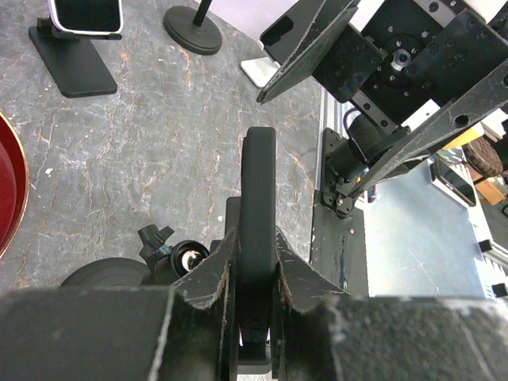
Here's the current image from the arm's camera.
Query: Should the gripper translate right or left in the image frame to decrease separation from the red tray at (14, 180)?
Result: Left.
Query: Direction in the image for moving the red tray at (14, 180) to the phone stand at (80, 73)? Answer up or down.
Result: Up.
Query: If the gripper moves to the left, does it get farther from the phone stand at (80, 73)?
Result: No.
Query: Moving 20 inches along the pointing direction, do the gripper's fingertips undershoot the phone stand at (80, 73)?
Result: No.
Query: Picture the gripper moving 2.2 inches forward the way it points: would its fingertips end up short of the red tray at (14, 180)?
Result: Yes.
